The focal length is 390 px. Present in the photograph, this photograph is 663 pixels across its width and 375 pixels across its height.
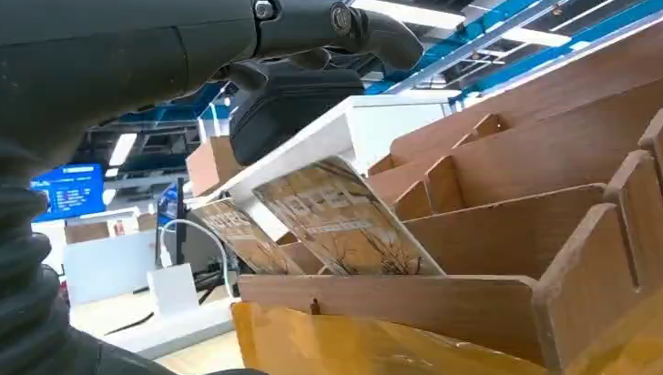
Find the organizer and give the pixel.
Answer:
(567, 254)

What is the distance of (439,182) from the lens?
192 millimetres

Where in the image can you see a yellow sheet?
(403, 371)

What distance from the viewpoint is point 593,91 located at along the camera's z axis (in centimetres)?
17.4

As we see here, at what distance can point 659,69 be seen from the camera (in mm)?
154

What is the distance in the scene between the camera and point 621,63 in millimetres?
163
